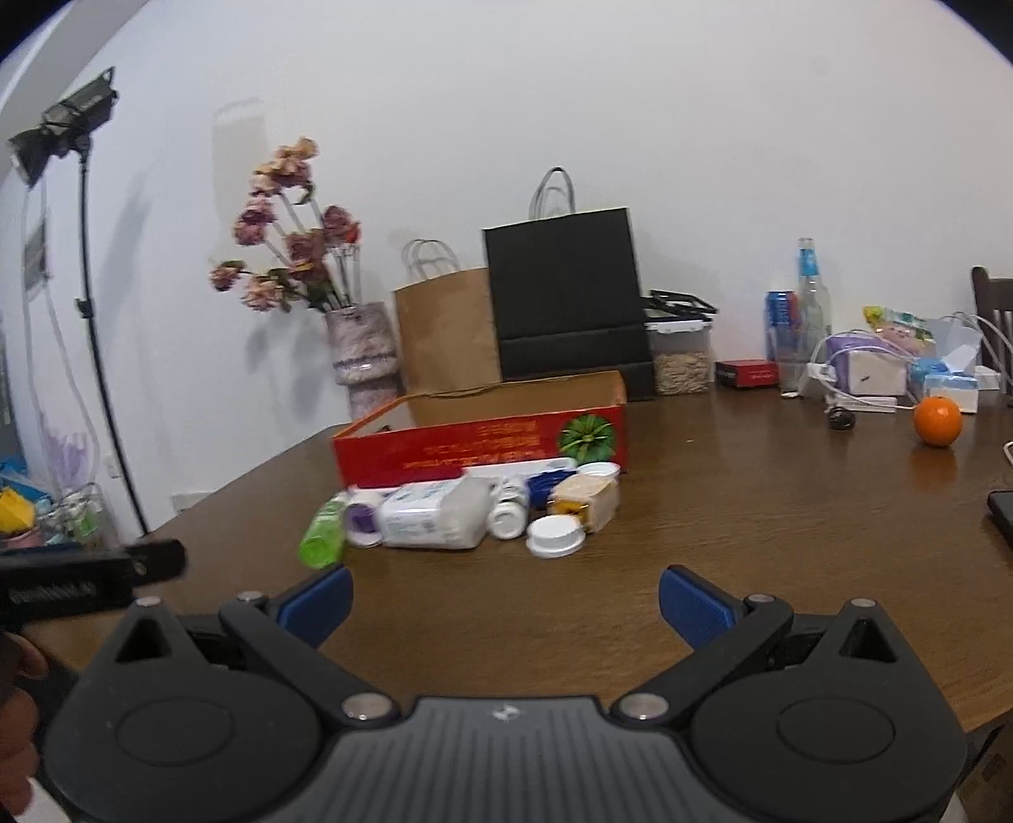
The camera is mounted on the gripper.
Which of the white lid or the green bottle at (321, 532) would a right-to-left scan of the image pass over first?
The white lid.

Seen by the camera, which item is not farther left, the green bottle at (321, 532) or the white lid?
The white lid.

